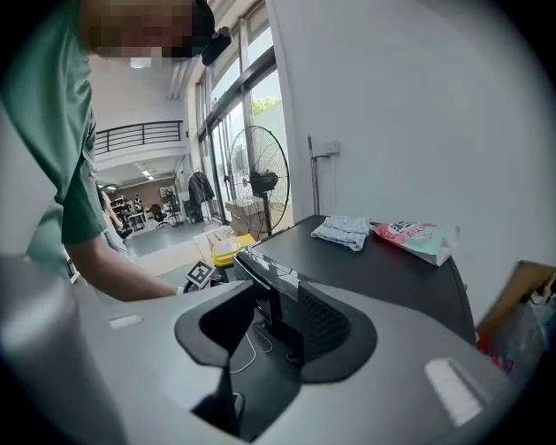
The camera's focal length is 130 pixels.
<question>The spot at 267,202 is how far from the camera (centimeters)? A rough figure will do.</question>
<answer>104 cm.</answer>
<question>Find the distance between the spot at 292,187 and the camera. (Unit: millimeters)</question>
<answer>1055 mm.</answer>
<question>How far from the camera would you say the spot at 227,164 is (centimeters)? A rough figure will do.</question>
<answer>220 cm.</answer>
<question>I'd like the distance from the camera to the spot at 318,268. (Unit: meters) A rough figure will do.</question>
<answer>0.30 m.</answer>
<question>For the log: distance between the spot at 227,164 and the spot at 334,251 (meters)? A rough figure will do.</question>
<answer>2.41 m.</answer>
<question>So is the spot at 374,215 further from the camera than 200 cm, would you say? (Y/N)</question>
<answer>N.</answer>
